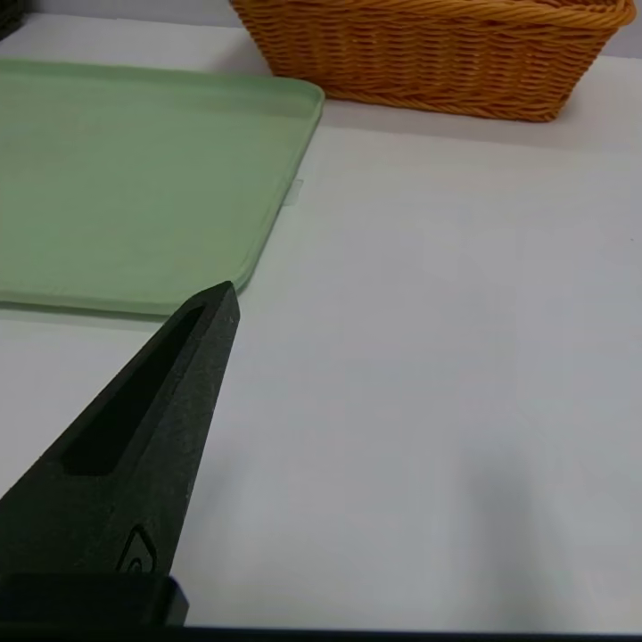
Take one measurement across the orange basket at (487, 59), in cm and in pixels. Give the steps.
Actual size ≈ 24.0 cm
Edges: (267, 60), (593, 60)
Size in the image = 593 - 267 = 326 px
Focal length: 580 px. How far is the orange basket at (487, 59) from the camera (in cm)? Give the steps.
Depth = focal length · actual size / size in the image = 580 · 24.0 / 326 = 42.7 cm
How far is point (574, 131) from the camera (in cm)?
43.9
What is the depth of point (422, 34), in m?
0.39
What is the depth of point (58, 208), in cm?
32.5
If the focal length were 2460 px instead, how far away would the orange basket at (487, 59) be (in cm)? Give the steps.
Depth = focal length · actual size / size in the image = 2460 · 24.0 / 326 = 181.1 cm
